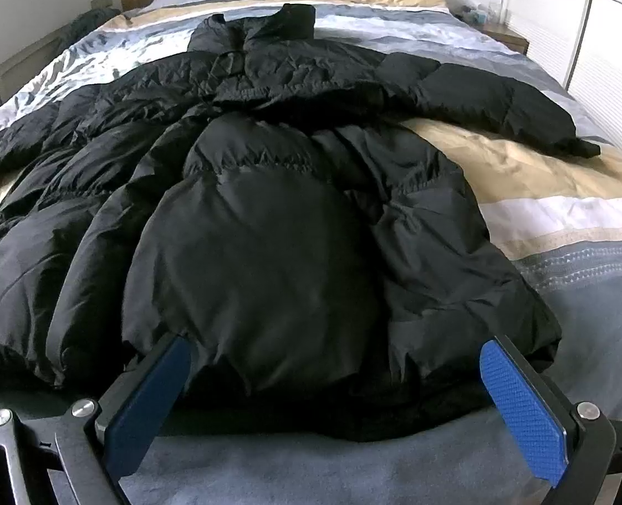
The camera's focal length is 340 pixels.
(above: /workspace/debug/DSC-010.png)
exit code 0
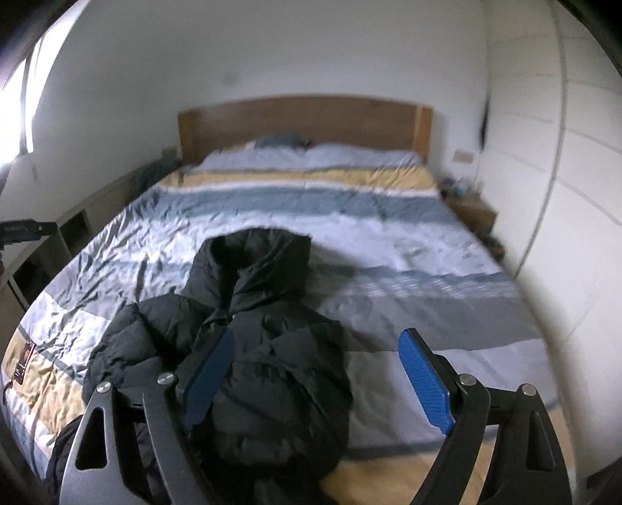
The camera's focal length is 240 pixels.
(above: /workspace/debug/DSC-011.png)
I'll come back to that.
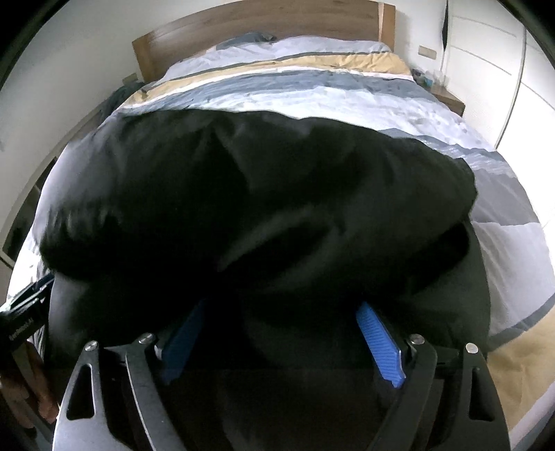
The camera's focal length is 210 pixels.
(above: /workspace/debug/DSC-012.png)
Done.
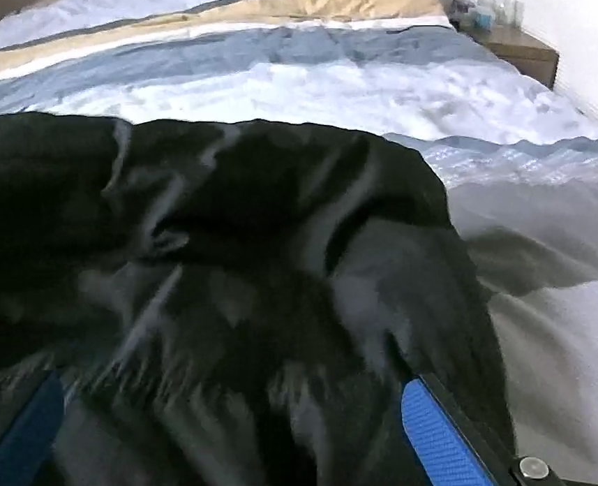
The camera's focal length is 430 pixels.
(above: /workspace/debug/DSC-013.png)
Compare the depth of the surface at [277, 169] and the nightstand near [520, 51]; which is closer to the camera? The surface at [277, 169].
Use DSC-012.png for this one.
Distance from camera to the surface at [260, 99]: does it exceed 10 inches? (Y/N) Y.
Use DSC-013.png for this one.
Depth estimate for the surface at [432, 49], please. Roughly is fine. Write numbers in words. Thirty-three inches.
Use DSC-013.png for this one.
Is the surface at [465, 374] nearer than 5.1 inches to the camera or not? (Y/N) N.
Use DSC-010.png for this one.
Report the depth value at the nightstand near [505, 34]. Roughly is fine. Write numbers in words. Fifty-four inches.
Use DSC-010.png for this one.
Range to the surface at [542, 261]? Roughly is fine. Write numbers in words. Eleven inches.
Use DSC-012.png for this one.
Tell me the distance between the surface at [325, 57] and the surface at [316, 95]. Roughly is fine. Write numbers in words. Twenty-four inches.
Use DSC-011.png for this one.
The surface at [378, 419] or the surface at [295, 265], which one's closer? The surface at [378, 419].
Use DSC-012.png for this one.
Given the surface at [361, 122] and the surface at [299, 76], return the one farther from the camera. The surface at [299, 76].
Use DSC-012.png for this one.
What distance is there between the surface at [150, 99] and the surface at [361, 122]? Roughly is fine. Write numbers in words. Forty-six inches.
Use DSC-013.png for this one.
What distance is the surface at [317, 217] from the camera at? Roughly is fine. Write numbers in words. Nine inches.
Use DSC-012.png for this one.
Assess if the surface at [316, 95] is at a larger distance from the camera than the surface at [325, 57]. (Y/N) N.
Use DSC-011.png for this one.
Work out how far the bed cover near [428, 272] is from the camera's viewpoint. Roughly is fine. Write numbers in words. Twenty-four inches.
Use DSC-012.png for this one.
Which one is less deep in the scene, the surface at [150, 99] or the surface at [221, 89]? The surface at [221, 89].
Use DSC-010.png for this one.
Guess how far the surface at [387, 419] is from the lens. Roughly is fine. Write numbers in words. Seven inches.
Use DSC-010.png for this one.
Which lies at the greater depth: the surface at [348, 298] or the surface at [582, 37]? The surface at [582, 37].
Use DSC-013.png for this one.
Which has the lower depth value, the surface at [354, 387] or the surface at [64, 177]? The surface at [354, 387].
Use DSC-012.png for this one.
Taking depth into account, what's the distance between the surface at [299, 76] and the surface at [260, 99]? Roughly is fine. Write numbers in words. Twelve inches.
